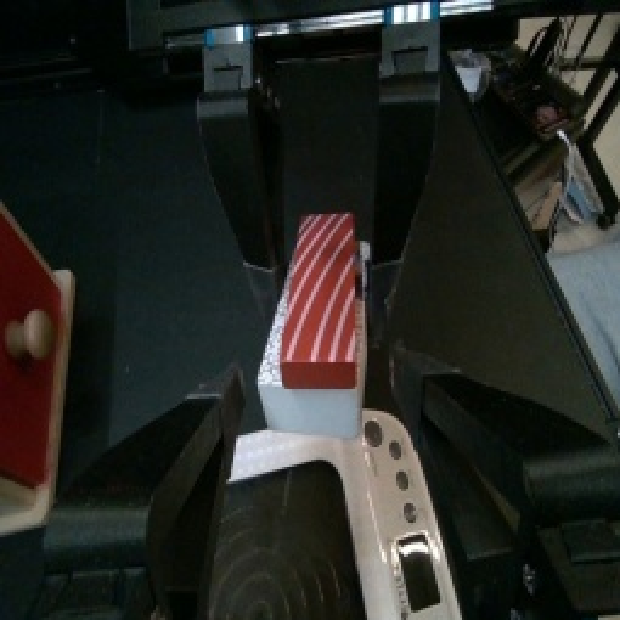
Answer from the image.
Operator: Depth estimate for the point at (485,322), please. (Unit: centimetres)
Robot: Close to 30.2 centimetres.
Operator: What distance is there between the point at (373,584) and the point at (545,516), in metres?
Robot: approx 0.161 metres
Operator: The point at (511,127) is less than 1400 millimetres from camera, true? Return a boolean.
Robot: true
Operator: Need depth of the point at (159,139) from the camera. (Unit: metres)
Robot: It's roughly 0.374 metres from the lens.
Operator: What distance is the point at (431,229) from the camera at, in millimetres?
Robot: Maybe 336 millimetres.
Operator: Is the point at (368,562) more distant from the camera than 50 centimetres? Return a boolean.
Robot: false
